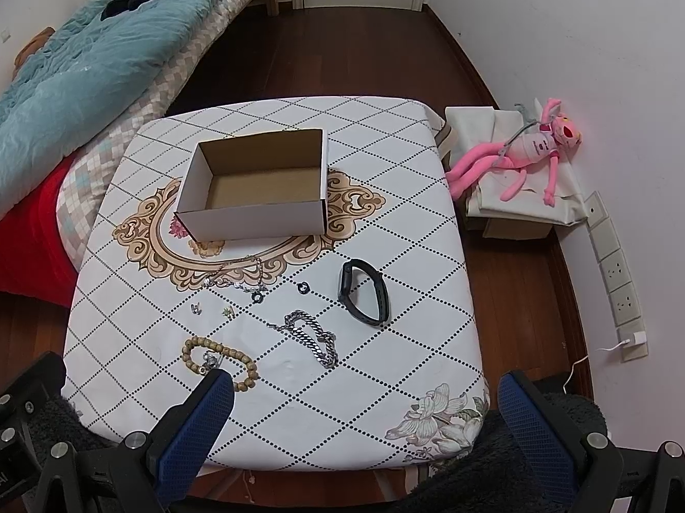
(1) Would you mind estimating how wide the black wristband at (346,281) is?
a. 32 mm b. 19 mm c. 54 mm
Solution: c
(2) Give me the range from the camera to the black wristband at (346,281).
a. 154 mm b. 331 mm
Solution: b
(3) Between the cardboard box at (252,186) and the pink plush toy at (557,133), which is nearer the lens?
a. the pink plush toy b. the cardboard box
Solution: b
